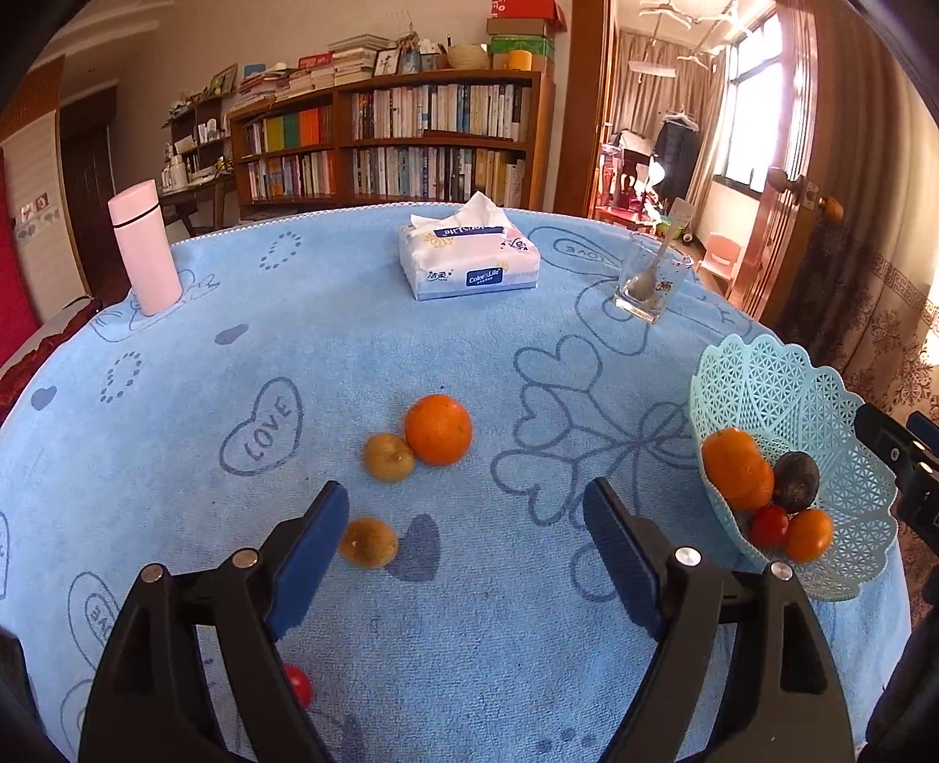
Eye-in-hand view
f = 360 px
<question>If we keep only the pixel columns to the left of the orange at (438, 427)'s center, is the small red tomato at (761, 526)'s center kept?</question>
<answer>No</answer>
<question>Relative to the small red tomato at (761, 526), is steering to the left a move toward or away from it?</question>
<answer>Away from</answer>
